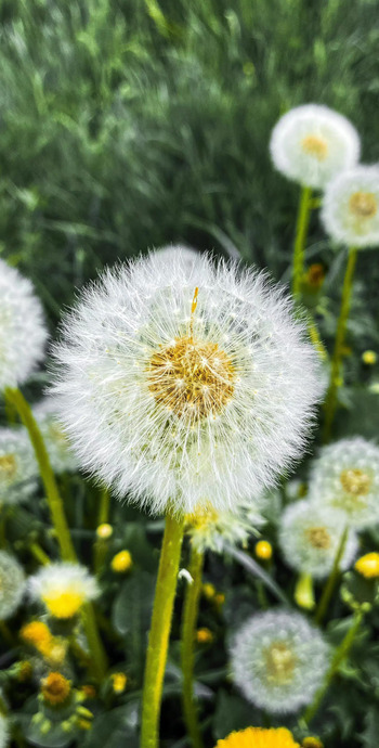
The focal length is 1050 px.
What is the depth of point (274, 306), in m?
0.224
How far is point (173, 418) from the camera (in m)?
0.207
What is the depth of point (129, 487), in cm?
20.6
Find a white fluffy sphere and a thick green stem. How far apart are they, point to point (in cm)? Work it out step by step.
White fluffy sphere: at (186, 384), depth ≈ 20.7 cm
Thick green stem: at (57, 520), depth ≈ 28.7 cm
Offset across the image ≈ 5.2 cm
Depth offset = 28.7 − 20.7 = 8.0 cm
Distance = √(offset across the image² + depth offset²) = √(5.2² + 8.0²) = 9.5 cm
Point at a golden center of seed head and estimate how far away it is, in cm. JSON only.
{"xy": [191, 375], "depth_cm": 20.8}
